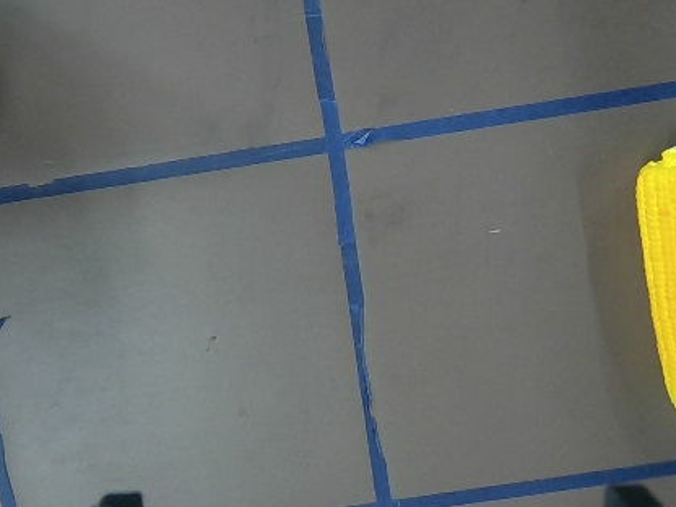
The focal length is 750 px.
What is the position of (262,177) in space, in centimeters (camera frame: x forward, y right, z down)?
(46.1, -4.6, -4.6)

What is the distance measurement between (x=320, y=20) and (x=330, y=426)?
254mm

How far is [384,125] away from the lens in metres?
0.457

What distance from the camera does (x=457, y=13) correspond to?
0.447 m

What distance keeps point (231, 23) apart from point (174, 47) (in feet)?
0.122

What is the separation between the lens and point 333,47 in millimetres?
449

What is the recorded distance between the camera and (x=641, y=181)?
444 millimetres

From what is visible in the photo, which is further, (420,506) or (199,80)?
(420,506)

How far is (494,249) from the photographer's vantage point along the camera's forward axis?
47.1 cm

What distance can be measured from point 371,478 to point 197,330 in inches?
5.83

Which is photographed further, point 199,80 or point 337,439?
point 337,439

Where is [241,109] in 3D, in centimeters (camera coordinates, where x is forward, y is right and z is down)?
(45.4, -5.9, -8.7)

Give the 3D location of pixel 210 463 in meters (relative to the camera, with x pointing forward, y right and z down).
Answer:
(0.491, -0.083, 0.137)

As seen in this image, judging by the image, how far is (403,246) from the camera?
1.539ft

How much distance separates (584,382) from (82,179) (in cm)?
33.9

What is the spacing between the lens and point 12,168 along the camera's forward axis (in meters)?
0.457

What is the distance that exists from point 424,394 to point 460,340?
0.041 m

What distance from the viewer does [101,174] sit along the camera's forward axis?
0.458 m

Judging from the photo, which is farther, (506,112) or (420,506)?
(420,506)

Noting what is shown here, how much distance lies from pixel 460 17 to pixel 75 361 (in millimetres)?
320

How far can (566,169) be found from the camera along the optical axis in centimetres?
46.3
